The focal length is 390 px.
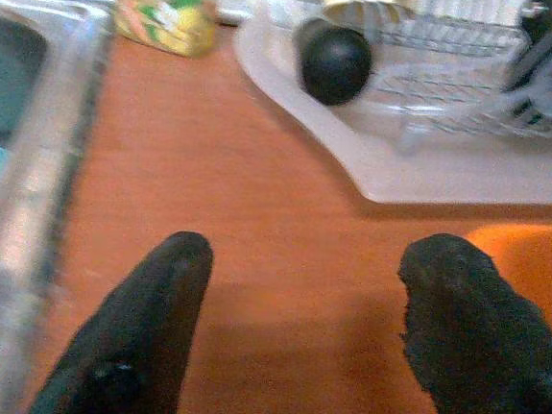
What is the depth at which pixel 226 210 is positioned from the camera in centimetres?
18.5

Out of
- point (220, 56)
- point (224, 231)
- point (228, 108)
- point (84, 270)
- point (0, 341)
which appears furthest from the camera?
point (220, 56)

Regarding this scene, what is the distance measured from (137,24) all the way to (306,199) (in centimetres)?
21.1

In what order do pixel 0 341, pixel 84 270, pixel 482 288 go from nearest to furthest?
pixel 482 288 → pixel 0 341 → pixel 84 270

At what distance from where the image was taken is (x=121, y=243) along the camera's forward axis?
0.159 metres

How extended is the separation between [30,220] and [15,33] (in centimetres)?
22.6

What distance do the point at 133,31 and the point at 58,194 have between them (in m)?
0.193

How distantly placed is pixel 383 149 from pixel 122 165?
0.143 metres

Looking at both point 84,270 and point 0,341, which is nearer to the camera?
point 0,341

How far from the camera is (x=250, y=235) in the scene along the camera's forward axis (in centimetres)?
17.5

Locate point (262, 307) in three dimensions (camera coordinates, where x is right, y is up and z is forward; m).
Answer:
(-0.005, -0.038, 0.144)

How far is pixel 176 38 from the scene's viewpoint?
303 mm

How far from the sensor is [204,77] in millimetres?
300

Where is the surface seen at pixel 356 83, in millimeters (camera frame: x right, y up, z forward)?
(47, 72, 224)

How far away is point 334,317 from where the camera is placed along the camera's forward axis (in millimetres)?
145

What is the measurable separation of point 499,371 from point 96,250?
0.143 metres

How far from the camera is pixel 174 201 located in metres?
0.185

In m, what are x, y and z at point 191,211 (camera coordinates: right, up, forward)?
(-0.040, -0.002, 0.181)

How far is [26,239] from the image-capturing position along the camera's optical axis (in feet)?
0.474

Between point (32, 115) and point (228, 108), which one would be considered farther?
point (228, 108)

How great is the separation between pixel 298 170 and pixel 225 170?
42 millimetres

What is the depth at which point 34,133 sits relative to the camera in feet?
0.661

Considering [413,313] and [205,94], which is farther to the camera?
[205,94]
